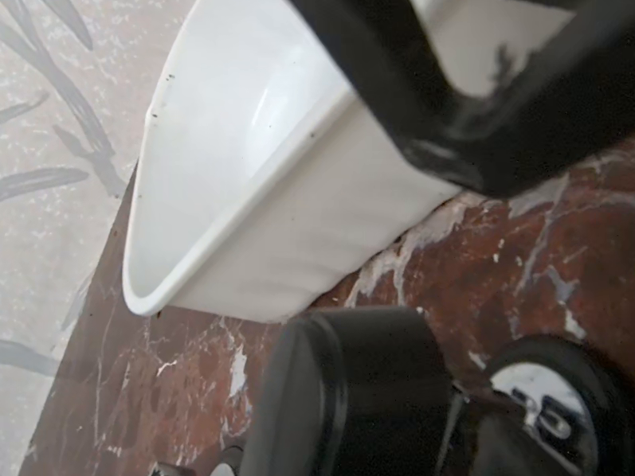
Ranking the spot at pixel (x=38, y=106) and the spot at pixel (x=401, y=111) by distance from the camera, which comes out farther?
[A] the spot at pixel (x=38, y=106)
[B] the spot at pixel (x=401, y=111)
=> [A] the spot at pixel (x=38, y=106)
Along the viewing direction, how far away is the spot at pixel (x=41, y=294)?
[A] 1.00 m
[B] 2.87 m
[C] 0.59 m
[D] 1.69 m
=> [C] 0.59 m
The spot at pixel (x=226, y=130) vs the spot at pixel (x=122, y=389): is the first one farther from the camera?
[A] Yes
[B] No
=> [B] No
